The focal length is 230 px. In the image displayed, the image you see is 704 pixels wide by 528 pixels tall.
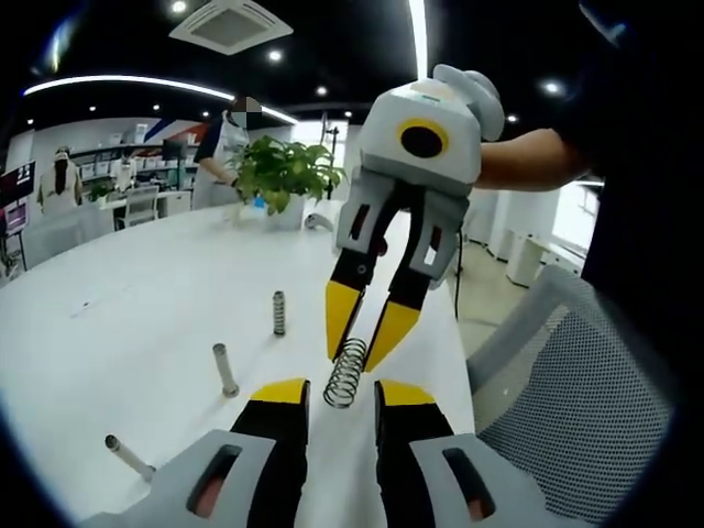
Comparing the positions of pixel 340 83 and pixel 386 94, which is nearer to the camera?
pixel 386 94

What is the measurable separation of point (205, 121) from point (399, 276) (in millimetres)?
5930

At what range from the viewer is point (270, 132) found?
479.4 cm

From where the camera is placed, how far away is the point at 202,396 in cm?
16.4

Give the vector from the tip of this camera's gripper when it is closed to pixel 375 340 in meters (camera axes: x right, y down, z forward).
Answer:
(0.013, -0.019, 0.017)

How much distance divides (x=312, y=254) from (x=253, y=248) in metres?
0.16

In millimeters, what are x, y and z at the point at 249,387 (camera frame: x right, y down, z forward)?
(-93, 109, 189)

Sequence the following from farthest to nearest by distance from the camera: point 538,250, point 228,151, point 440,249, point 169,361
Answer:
point 538,250
point 228,151
point 169,361
point 440,249

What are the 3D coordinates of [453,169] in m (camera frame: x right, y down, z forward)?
(0.061, -0.059, 0.115)

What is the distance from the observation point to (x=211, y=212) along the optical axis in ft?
3.30

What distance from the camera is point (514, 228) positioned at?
3.92m

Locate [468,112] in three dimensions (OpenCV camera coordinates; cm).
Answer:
(6.3, -8.3, 8.8)

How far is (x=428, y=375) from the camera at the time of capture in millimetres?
232

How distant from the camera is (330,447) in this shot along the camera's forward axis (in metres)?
0.15

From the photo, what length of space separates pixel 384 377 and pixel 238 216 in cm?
71.1

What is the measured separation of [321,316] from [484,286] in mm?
3139

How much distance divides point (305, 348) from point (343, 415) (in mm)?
99

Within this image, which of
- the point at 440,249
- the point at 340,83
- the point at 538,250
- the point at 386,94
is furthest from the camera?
the point at 340,83

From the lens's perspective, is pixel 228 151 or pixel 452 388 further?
pixel 228 151

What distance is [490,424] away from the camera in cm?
18.8

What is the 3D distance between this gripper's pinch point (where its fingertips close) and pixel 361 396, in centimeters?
10.4

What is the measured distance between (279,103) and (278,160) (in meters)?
5.01

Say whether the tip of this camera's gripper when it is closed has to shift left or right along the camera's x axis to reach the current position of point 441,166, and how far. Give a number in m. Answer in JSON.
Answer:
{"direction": "right", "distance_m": 0.051}

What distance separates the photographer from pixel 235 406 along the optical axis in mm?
165

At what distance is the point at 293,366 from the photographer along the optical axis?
22.6 centimetres

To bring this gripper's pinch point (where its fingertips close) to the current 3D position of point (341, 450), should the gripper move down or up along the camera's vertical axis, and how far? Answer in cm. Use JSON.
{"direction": "down", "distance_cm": 8.1}

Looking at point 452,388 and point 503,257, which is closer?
point 452,388
